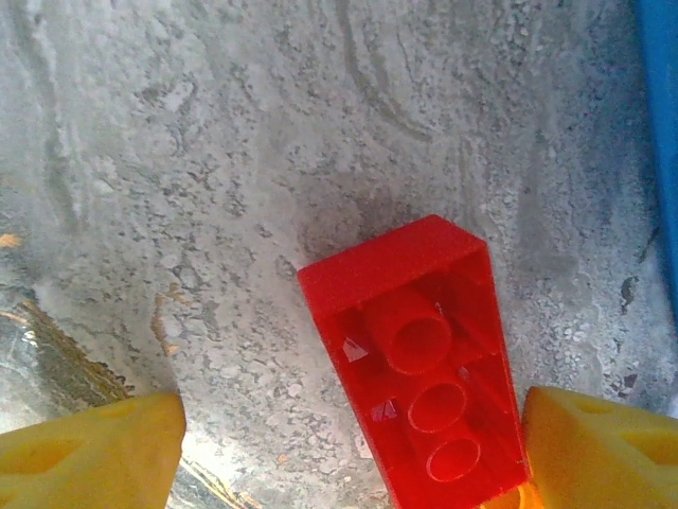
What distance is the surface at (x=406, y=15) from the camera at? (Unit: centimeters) 8cm
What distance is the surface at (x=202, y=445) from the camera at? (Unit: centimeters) 10cm
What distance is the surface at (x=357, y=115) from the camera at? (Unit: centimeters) 8cm
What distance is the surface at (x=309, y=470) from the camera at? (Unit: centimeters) 11cm
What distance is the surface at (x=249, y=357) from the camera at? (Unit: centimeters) 9cm
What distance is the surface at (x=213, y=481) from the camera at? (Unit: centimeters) 10cm
